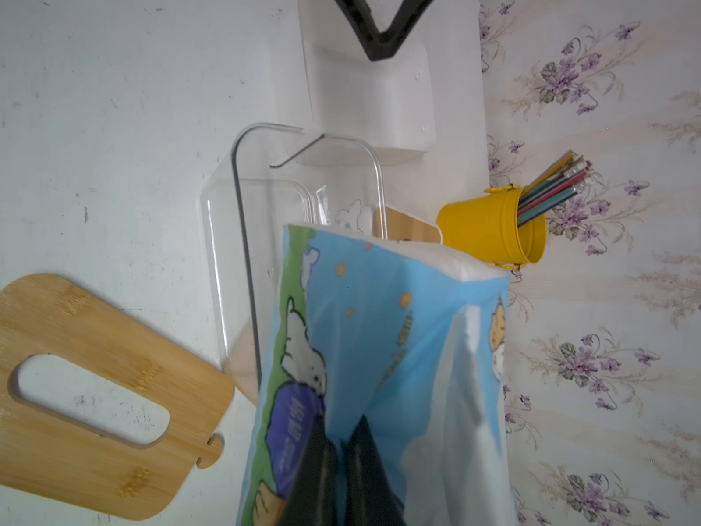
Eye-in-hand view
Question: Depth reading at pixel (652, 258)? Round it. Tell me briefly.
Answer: About 47 cm from the camera.

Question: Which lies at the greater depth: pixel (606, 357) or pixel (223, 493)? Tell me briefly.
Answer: It's pixel (606, 357).

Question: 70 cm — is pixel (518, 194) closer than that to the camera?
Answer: yes

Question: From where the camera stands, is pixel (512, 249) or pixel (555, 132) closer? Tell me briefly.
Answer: Pixel (512, 249), it seems.

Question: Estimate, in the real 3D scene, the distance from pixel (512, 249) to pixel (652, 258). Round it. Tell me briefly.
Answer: Best guess: 24 cm.

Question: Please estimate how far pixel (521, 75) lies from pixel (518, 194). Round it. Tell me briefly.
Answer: Roughly 30 cm.

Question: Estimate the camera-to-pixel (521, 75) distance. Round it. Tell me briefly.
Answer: The depth is 56 cm.

